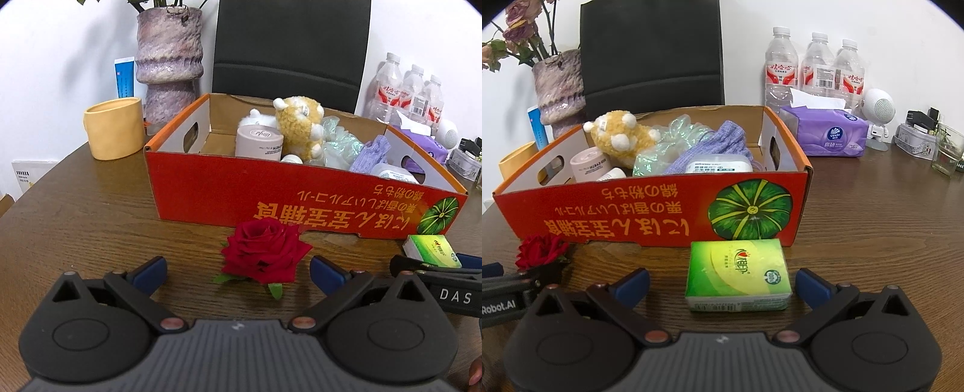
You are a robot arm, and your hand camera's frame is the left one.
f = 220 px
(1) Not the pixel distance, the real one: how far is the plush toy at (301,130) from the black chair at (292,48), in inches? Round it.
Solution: 7 in
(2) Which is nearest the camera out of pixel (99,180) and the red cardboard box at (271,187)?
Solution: The red cardboard box at (271,187)
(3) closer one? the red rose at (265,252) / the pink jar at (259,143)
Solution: The red rose
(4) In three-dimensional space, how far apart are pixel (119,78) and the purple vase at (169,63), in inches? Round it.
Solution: 5 in
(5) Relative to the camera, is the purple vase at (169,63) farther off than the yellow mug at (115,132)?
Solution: Yes
